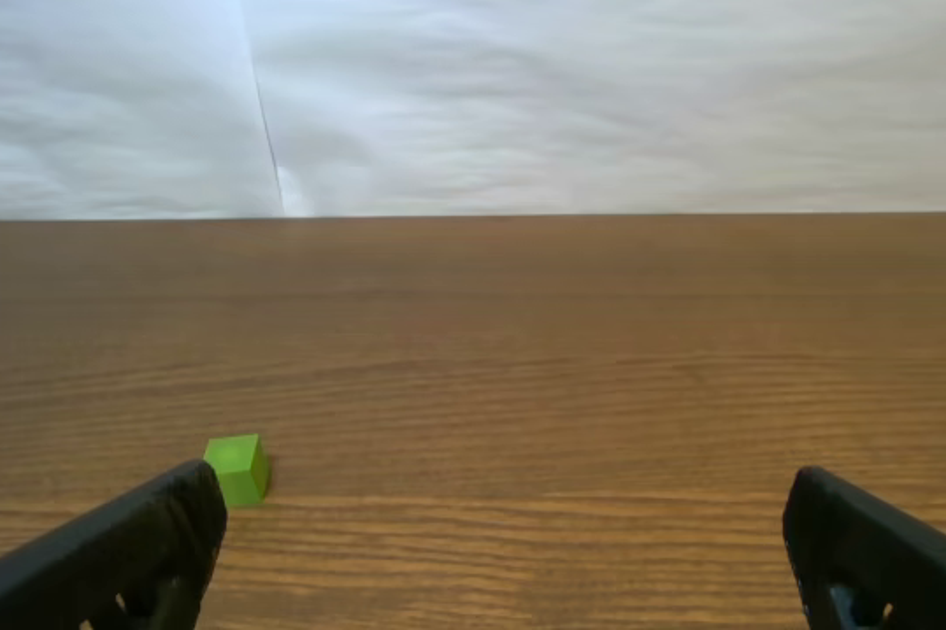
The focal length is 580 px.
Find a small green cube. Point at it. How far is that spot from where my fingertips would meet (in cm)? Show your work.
Where the fingertips would meet: at (506, 490), depth: about 9.8 cm
Small green cube: at (237, 471), depth: about 29.3 cm
Forward = object depth - fingertip depth = 29.3 - 9.8 = 19.5 cm
Right of the fingertips: about -13.7 cm
Down from the fingertips: about 4.8 cm
Distance = sqrt(forward^2 + right^2 + down^2) = sqrt(19.5^2 + (-13.7)^2 + 4.8^2) = 24.3 cm
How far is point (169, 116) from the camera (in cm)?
56.9
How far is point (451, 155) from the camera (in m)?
0.592
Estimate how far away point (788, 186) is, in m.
0.612
